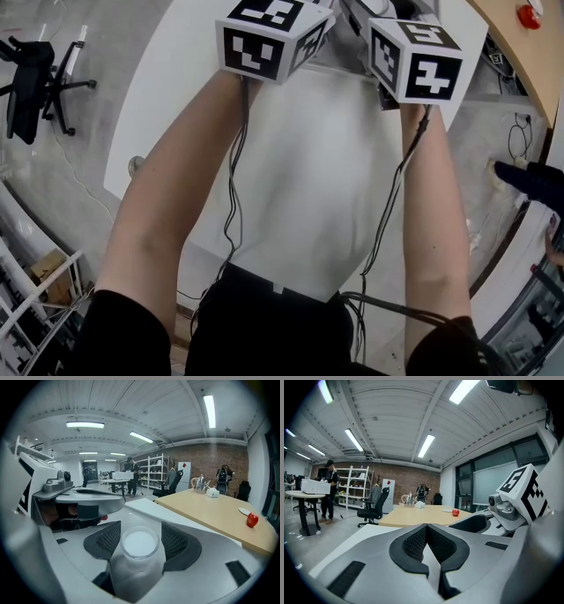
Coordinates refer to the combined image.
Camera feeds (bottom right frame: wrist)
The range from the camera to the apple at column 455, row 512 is 0.66 m.
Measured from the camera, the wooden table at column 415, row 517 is 0.56 m away.
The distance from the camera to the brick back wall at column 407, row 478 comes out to 3.48 m.
